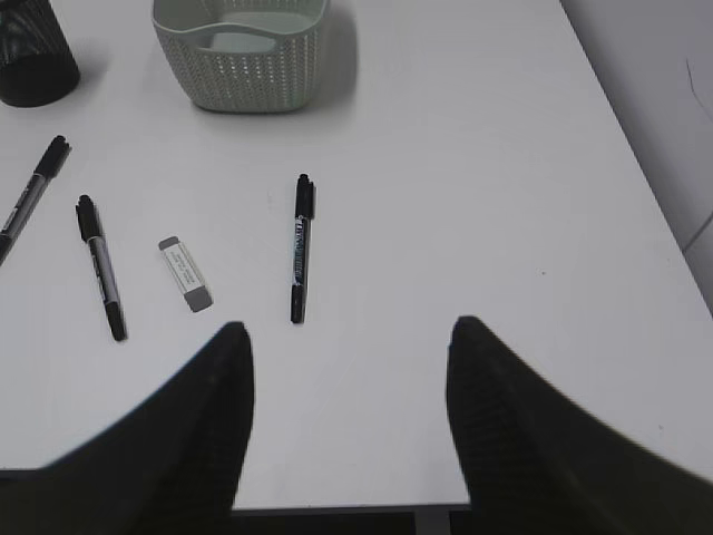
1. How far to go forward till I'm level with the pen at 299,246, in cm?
27.2 cm
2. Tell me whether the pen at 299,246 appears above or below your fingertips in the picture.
Above
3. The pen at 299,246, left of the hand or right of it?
Left
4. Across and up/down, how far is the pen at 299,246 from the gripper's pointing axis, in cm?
3.6 cm to the left, 9.5 cm down
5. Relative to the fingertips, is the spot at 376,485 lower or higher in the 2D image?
Lower
